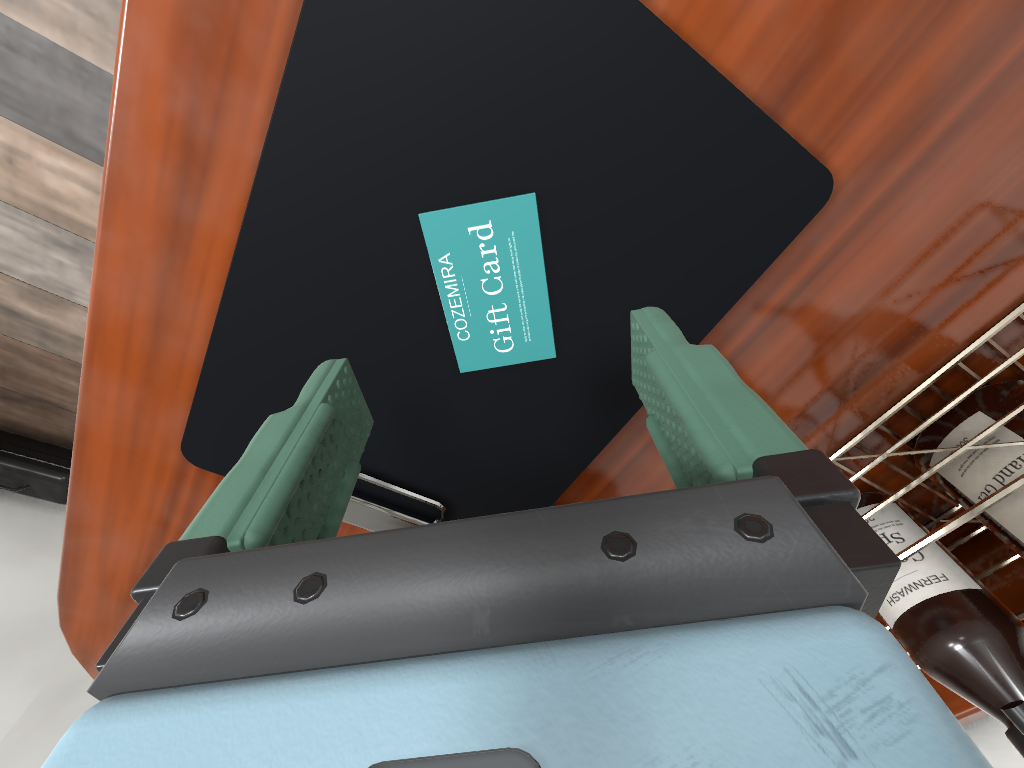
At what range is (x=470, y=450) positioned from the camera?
10.91 inches

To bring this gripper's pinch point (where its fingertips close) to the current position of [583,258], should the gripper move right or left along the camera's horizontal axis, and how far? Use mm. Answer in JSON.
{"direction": "right", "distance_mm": 41}

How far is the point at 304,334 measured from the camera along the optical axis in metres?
0.231

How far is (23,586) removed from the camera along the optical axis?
122.8 centimetres

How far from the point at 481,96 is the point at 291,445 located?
0.154 metres

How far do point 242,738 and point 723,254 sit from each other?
9.36 inches

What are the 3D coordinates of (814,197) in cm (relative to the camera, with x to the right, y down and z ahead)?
(14.0, -8.6, 20.4)

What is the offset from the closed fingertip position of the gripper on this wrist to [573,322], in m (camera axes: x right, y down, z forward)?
(0.039, -0.027, 0.080)

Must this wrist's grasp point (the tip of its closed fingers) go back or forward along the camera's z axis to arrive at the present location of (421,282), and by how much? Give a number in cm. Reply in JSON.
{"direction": "forward", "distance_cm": 6.5}

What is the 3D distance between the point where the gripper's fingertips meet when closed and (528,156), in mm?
101

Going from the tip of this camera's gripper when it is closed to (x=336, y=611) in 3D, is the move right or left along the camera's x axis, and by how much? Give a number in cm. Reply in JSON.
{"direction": "left", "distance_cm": 1.7}

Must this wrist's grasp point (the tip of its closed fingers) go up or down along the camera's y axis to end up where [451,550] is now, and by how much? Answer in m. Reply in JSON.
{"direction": "down", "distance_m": 0.029}

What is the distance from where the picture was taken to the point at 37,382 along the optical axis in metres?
1.271

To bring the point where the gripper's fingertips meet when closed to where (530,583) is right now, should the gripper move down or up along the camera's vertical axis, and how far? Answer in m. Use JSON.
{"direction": "down", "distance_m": 0.031}

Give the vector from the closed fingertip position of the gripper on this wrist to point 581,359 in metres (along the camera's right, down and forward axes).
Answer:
(0.045, -0.009, 0.092)

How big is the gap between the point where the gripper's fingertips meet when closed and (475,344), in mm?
86

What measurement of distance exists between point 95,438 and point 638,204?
0.337 metres

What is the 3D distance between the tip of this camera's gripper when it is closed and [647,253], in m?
0.111

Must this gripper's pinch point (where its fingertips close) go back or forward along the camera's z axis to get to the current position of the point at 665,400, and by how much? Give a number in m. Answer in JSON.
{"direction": "back", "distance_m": 0.034}

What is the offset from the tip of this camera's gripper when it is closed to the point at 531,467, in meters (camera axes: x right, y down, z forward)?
(0.019, 0.059, 0.133)
